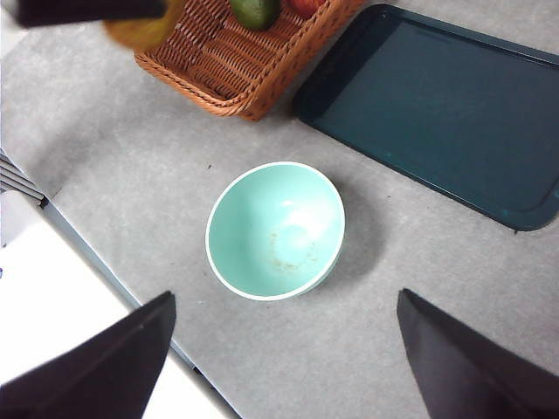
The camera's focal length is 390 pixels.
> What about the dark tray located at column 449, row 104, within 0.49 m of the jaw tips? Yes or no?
Yes
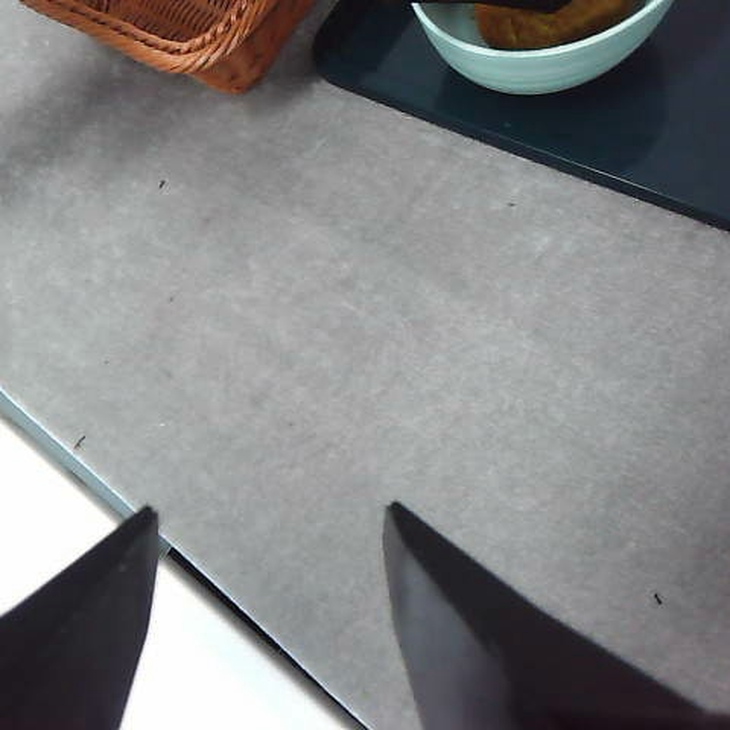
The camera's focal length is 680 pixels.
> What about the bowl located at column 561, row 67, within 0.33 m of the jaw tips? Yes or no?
Yes
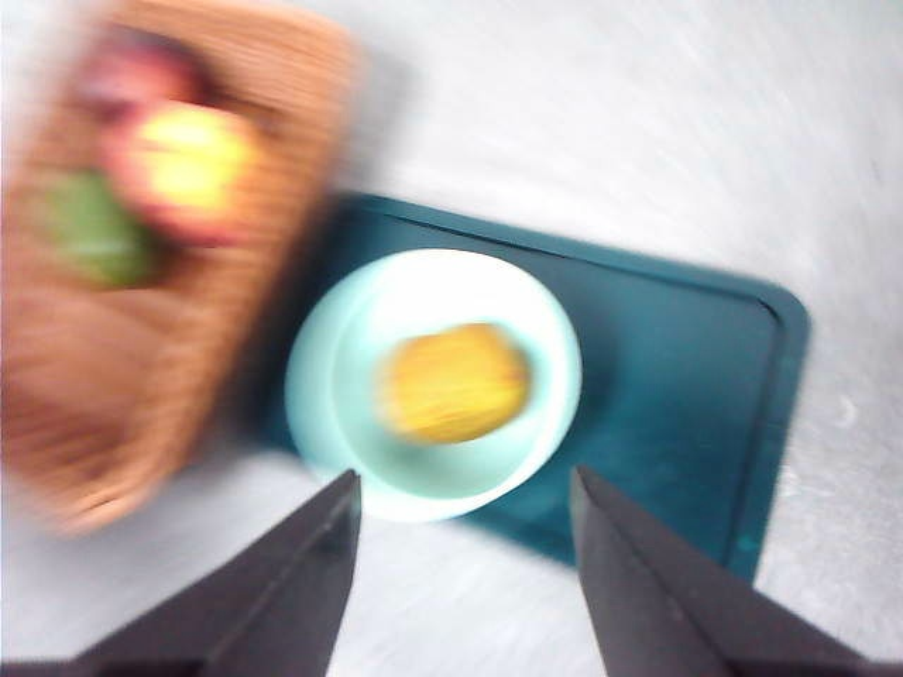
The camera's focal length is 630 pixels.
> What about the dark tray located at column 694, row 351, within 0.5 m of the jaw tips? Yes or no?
Yes
